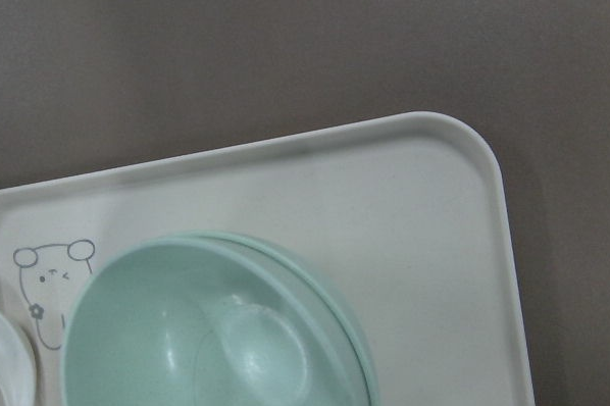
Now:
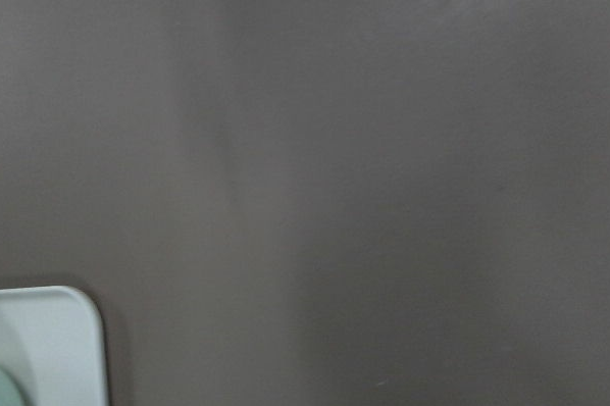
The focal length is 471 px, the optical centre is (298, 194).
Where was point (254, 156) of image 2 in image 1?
out of view
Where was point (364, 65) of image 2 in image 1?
out of view
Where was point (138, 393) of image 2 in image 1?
[558, 287]
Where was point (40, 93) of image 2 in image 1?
out of view
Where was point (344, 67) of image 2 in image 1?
out of view
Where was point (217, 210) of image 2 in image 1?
out of view
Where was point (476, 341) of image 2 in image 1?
out of view
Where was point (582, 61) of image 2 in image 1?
out of view
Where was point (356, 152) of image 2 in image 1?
out of view
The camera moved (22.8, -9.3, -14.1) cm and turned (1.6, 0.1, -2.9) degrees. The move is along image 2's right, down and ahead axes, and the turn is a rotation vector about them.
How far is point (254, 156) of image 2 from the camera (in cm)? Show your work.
Same point in image 1: out of view, so can't triangulate
Estimated depth ≈ 31.8 cm
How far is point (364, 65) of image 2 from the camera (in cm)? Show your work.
Same point in image 1: out of view, so can't triangulate
Estimated depth ≈ 29.7 cm
